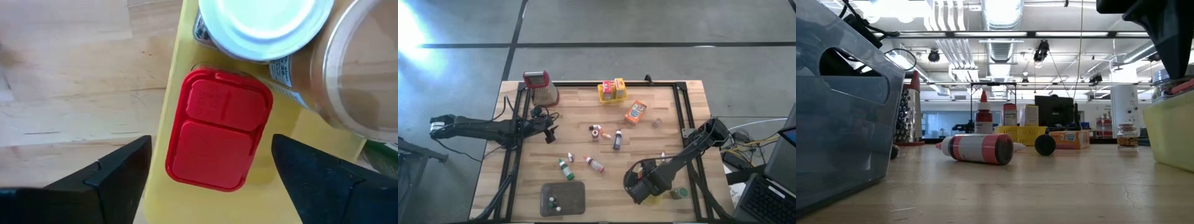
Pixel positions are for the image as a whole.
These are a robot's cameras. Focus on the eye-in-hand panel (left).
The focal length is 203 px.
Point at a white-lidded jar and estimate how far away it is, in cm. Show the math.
Pixel: (264, 25)
Edge pixels: (208, 30), (319, 30)
Span in pixels = 319 - 208 = 111 px
Real span ≈ 3.7 cm
Distance = focal length × real span / span in pixels = 203 × 3.7 / 111 = 6.8 cm
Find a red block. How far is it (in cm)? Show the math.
Pixel: (219, 138)
Edge pixels: (174, 120), (260, 139)
Span in pixels = √((260 - 174)² + (139 - 120)²) = 88 px
Real span ≈ 4.6 cm
Distance = focal length × real span / span in pixels = 203 × 4.6 / 88 = 10.6 cm
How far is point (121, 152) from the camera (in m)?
0.082
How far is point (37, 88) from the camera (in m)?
0.192
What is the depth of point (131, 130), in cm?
20.1
